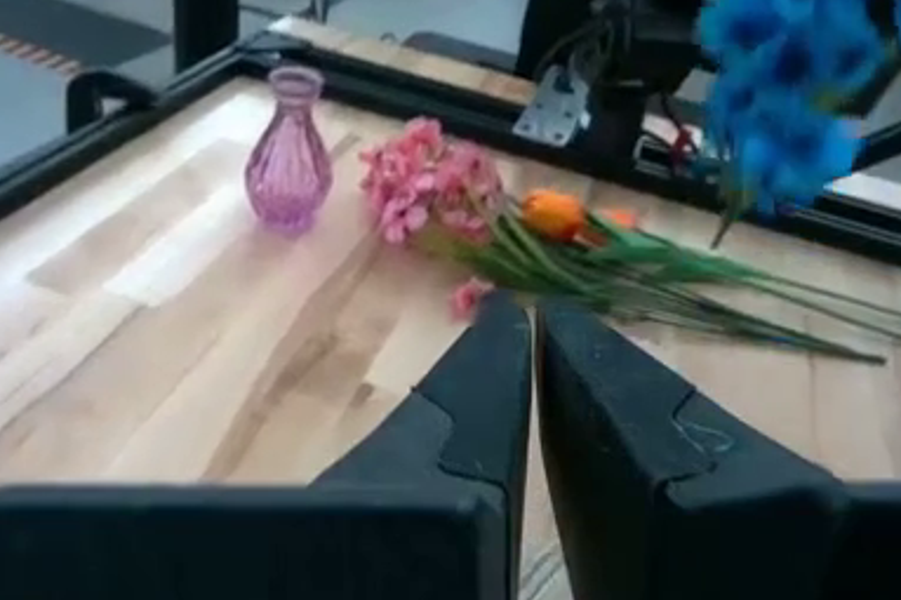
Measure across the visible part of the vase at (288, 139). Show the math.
True size ≈ 11.8 cm
Edges: (288, 67), (288, 234)
Apparent size = 234 − 67 = 167 px
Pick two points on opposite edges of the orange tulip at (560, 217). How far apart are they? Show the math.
True size ≈ 5.1 cm
Edges: (520, 204), (585, 225)
Apparent size = √((585 − 520)² + (225 − 204)²) = 68 px
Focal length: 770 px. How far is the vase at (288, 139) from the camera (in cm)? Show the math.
Depth = focal length × true size ÷ apparent size = 770 × 11.8 ÷ 167 = 54.4 cm
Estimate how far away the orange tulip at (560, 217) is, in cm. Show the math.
Depth = focal length × true size ÷ apparent size = 770 × 5.1 ÷ 68 = 57.7 cm
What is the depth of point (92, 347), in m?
0.43
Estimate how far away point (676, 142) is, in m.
0.72
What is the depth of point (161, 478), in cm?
36.5
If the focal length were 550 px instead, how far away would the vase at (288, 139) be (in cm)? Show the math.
Depth = focal length × true size ÷ apparent size = 550 × 11.8 ÷ 167 = 38.9 cm
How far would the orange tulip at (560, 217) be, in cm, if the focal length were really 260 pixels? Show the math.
Depth = focal length × true size ÷ apparent size = 260 × 5.1 ÷ 68 = 19.5 cm
